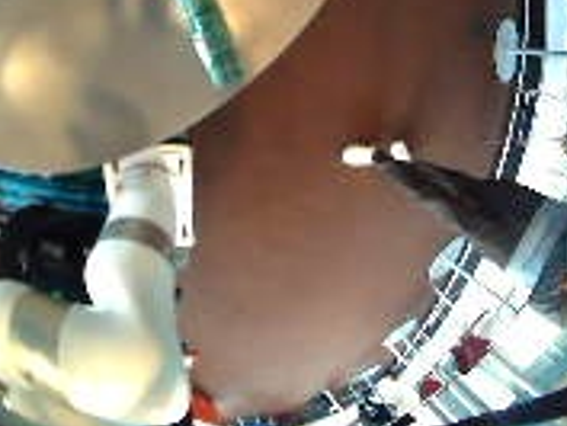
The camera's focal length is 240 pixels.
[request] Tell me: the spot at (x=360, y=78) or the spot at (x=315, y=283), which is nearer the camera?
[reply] spot at (x=360, y=78)
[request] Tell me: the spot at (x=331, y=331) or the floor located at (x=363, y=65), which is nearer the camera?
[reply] floor located at (x=363, y=65)
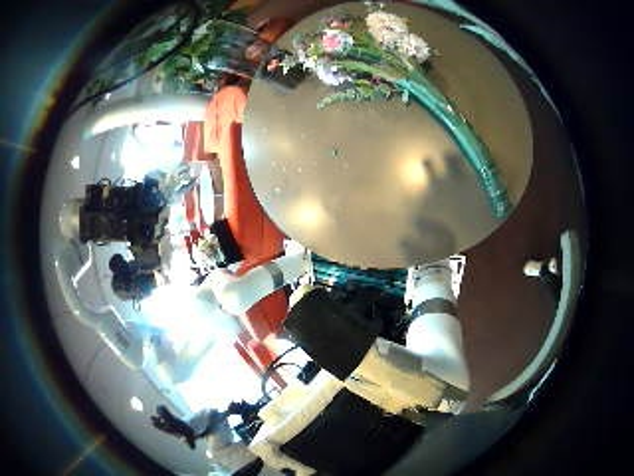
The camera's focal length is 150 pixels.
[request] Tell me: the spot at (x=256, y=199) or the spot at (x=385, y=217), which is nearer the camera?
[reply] spot at (x=385, y=217)
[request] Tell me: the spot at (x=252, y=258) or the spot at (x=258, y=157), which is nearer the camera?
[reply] spot at (x=258, y=157)
